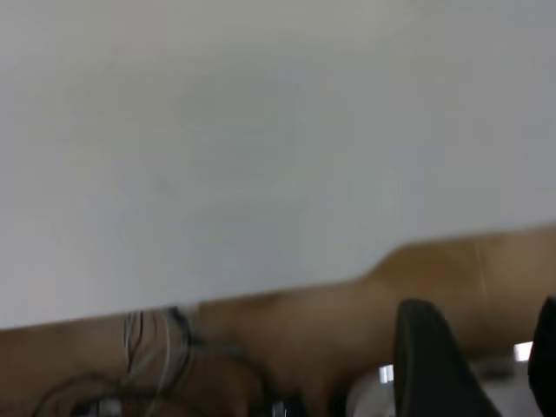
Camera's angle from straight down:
9 deg
